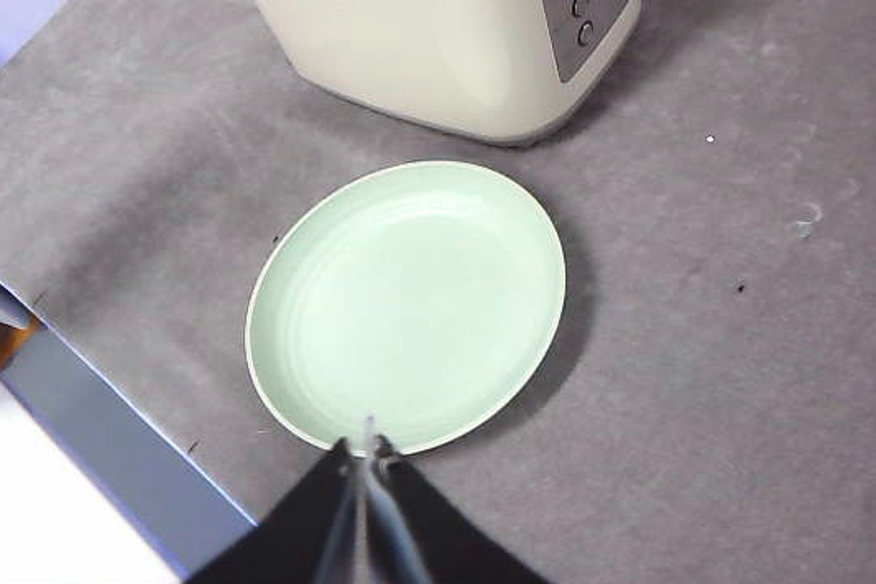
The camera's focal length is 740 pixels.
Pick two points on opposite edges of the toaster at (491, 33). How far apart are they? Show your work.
Physical size ~ 24.0 cm
Edges: (273, 33), (630, 33)
Size in pixels = 630 - 273 = 357 px
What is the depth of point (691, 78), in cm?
46.3
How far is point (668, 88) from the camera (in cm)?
46.6
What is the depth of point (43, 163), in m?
0.691
